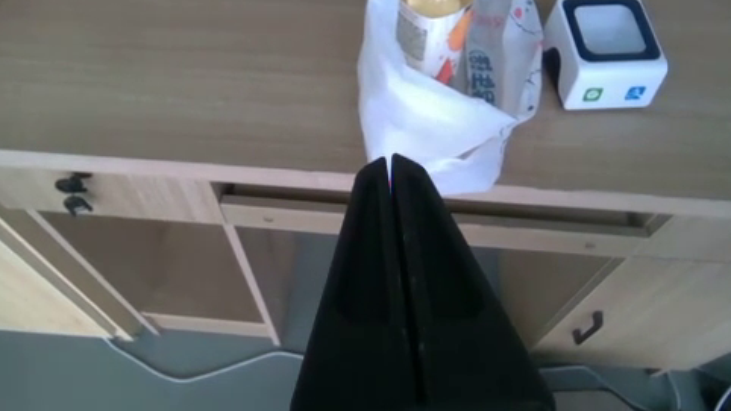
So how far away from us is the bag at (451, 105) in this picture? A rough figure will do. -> 16 in.
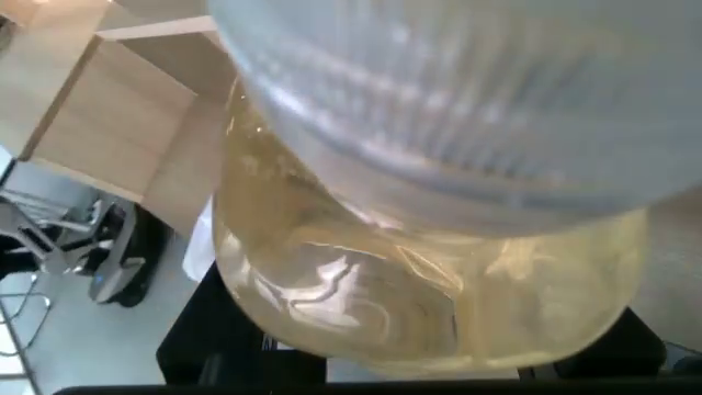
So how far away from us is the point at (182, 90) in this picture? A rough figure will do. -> 39 in.
